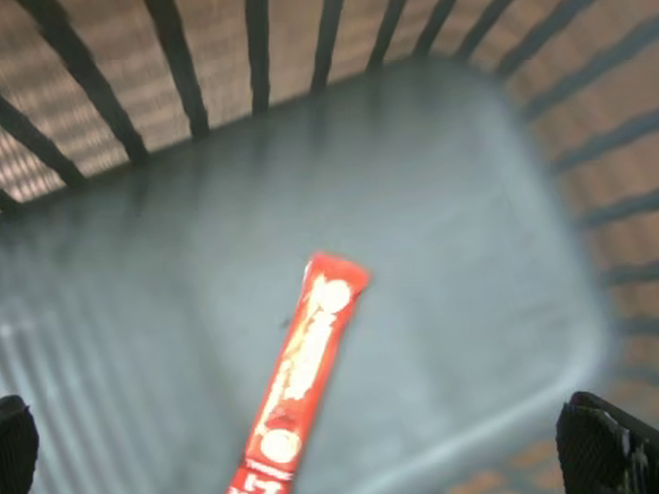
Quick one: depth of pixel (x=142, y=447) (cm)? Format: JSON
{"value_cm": 26.5}

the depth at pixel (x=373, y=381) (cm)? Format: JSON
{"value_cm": 28.9}

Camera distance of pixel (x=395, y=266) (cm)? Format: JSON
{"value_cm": 29.6}

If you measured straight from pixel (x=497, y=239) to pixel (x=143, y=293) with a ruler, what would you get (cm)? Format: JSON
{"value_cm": 20.4}

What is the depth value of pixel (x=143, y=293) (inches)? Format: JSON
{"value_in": 10.8}

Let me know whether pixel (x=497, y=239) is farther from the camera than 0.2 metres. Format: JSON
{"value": true}

